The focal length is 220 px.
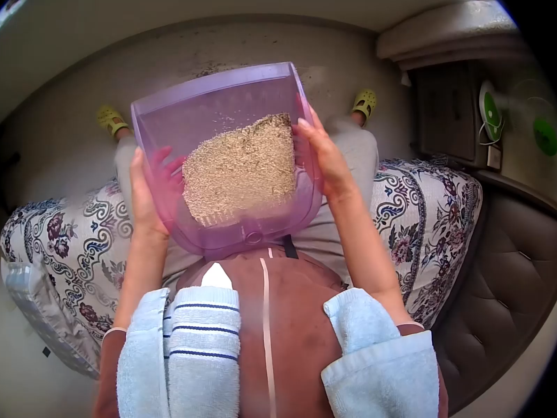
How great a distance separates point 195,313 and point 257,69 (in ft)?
1.08

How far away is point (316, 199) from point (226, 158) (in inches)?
5.95

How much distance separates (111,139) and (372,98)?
1.06 metres

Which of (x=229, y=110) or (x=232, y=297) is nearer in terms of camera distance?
(x=232, y=297)

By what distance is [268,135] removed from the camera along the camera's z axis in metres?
0.32

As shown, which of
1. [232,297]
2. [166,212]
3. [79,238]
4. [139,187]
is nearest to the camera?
[232,297]

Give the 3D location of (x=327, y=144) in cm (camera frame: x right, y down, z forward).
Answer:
(6.6, -8.5, 27.3)

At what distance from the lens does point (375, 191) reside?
0.52m

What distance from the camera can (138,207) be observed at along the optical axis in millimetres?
234

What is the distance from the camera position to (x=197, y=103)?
0.27m

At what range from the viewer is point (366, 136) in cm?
45.6

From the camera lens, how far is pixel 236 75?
27.5 cm

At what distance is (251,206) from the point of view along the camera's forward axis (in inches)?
13.74

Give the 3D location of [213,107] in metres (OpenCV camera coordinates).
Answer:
(-0.093, -0.153, 0.283)

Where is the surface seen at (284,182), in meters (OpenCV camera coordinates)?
(0.010, -0.043, 0.342)

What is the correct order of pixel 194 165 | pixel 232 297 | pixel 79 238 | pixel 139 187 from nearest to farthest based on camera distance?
pixel 232 297
pixel 139 187
pixel 194 165
pixel 79 238

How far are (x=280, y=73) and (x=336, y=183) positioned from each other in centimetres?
19.1

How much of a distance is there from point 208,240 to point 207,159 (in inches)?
5.82

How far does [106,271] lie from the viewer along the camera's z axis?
40.6 centimetres

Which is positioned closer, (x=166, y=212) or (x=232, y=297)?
(x=232, y=297)

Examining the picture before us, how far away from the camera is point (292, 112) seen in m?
0.32

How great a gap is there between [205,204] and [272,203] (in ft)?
0.36

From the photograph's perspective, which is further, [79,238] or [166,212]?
[79,238]
